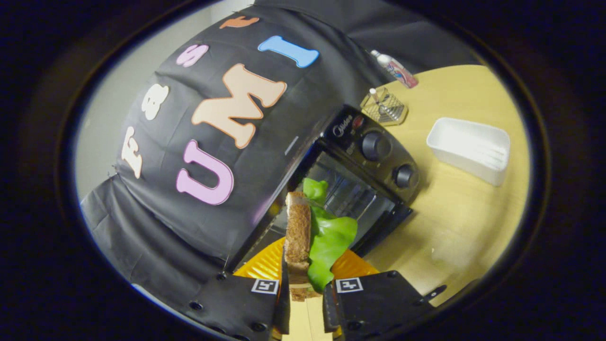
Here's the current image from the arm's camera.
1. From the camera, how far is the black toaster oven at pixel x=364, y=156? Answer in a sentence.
The depth of the black toaster oven at pixel x=364, y=156 is 6.1 inches.
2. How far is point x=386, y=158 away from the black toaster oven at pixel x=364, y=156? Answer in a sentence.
A straight line from point x=386, y=158 to the black toaster oven at pixel x=364, y=156 would be 1.2 inches long.
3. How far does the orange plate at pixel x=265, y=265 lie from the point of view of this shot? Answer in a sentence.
In this image, the depth of the orange plate at pixel x=265, y=265 is roughly 3.4 inches.
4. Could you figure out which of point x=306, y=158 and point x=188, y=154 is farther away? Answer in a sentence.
Of the two, point x=306, y=158 and point x=188, y=154, the farther is point x=188, y=154.
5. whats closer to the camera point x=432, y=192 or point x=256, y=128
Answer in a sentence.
Between point x=432, y=192 and point x=256, y=128, the one closer to the camera is point x=432, y=192.
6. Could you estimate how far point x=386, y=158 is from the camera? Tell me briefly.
From the lens, point x=386, y=158 is about 6.3 inches away.
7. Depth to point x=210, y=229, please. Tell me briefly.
Point x=210, y=229 lies at roughly 25.8 inches from the camera.
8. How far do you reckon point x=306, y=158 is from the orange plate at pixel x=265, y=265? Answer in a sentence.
A string stretched from point x=306, y=158 to the orange plate at pixel x=265, y=265 would measure 4.3 inches.
